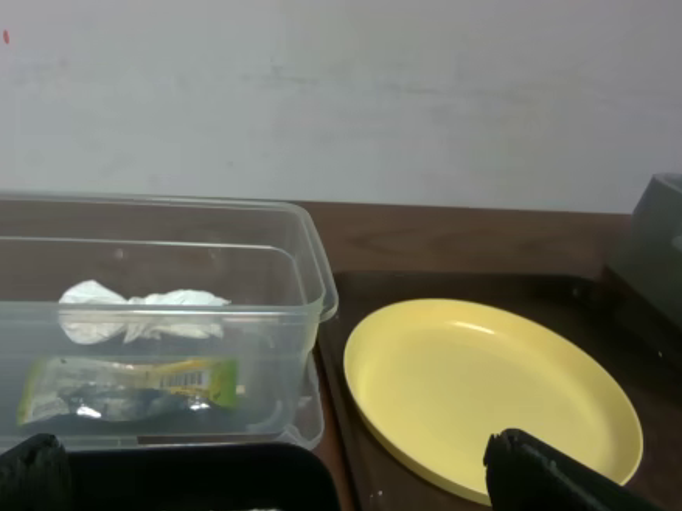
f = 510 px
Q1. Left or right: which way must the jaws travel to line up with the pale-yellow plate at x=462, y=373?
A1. right

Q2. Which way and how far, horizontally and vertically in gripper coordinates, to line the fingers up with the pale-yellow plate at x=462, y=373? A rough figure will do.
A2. right by 13 cm, down by 15 cm

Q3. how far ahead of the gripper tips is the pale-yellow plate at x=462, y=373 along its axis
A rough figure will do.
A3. approximately 22 cm

